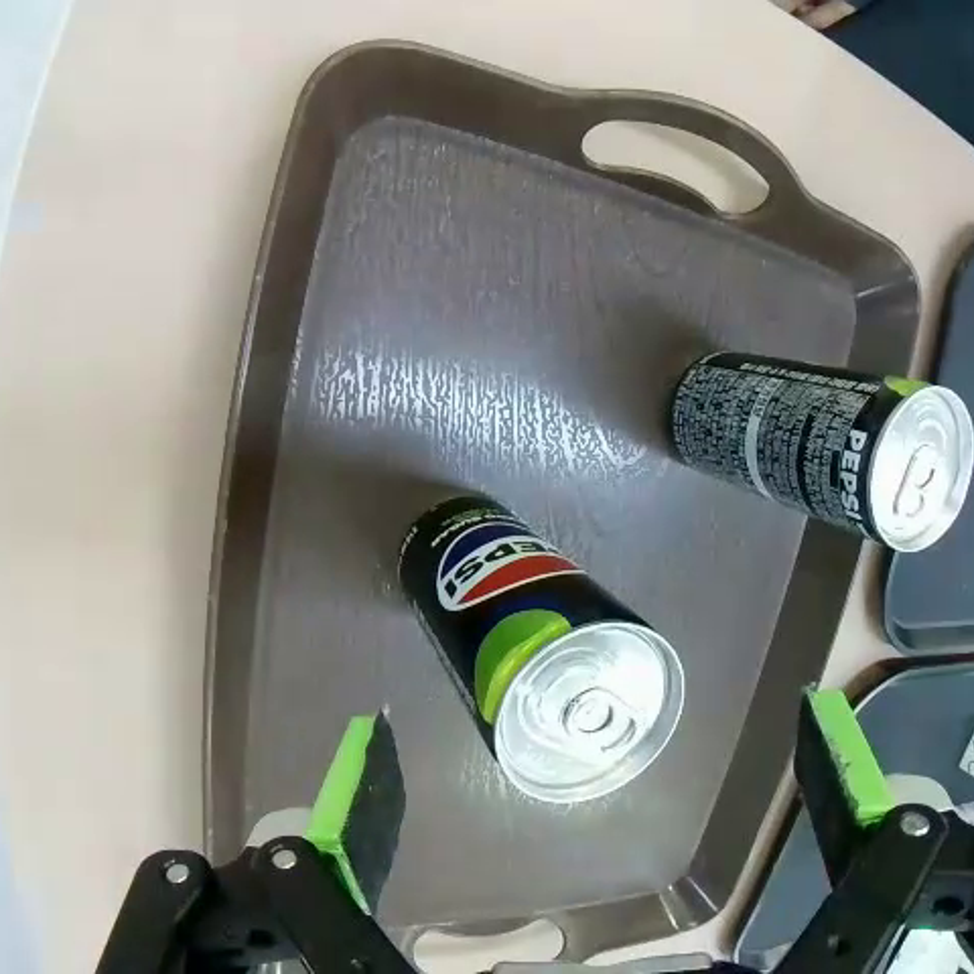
1. Is the can at 861,451's width bigger than 8.7 cm? (yes/no)
no
2. Need depth of the brown tray from the camera. In cm, please. Tell me briefly.
Around 25.1 cm.
